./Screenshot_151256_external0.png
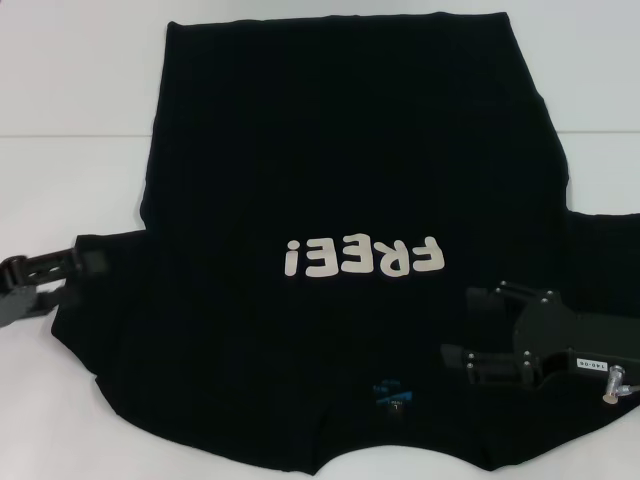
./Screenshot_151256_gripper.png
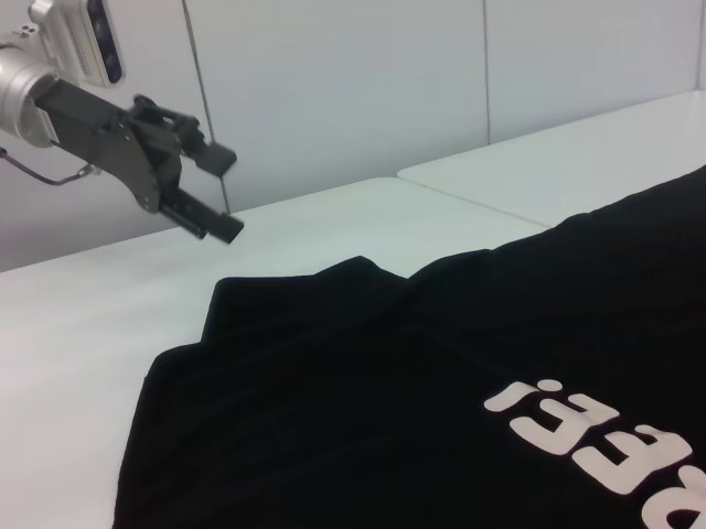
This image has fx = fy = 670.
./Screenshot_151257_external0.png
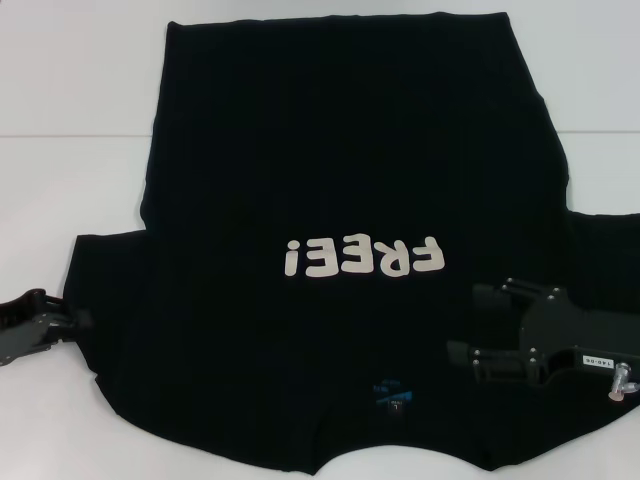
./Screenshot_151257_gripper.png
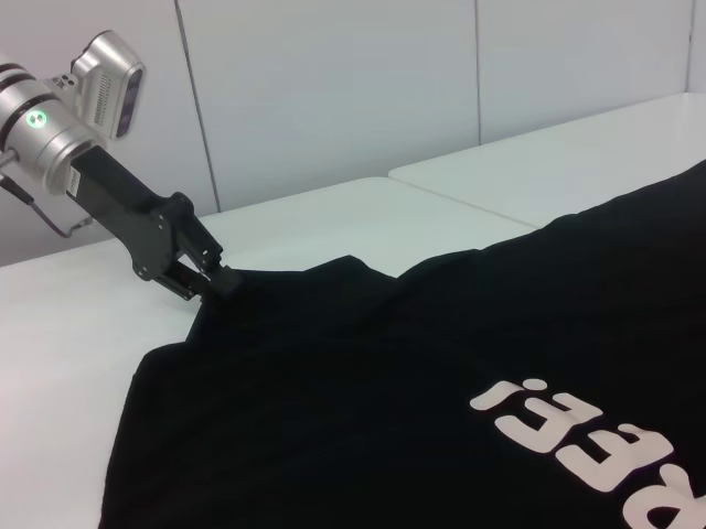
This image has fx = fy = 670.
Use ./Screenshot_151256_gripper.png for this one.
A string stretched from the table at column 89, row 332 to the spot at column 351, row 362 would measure 24.1 cm.
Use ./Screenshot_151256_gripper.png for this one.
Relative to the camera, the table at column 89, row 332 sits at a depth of 54.8 cm.
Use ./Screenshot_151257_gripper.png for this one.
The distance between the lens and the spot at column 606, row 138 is 91.9 cm.
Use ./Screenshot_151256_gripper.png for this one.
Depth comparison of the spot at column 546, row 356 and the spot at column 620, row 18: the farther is the spot at column 620, row 18.
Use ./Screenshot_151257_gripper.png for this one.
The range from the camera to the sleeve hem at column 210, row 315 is 52.2 cm.
